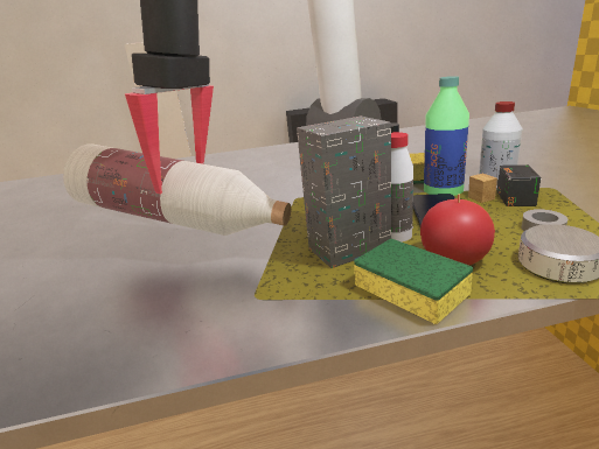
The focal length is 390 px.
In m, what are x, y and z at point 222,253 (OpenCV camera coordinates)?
(-0.108, 0.041, 0.561)

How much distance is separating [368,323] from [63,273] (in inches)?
16.84

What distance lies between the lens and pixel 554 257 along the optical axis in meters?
0.41

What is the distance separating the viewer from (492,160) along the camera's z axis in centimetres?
66.7

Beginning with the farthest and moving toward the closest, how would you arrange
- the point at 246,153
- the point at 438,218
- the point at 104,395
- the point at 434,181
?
the point at 246,153, the point at 434,181, the point at 438,218, the point at 104,395

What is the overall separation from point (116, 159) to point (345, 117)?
1.290 ft

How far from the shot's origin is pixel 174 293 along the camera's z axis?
1.578 ft

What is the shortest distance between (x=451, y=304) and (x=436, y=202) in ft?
0.91

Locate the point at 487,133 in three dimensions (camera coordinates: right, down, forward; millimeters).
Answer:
(323, -156, 660)

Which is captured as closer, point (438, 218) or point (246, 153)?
point (438, 218)

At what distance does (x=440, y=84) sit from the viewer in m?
0.62

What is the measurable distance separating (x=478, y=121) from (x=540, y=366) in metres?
0.92

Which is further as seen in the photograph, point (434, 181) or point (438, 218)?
point (434, 181)

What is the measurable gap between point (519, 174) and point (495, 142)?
3.30 inches

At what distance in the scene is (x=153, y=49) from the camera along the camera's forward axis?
0.44m

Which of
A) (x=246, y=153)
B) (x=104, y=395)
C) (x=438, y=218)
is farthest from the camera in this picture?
(x=246, y=153)

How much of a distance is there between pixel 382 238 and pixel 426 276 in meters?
0.12

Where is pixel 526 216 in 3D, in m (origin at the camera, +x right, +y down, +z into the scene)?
(0.311, -0.011, 0.527)

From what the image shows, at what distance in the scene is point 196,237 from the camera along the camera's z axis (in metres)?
0.62

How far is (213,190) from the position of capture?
1.592ft

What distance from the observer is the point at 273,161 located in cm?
98.1

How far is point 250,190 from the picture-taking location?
0.50 metres
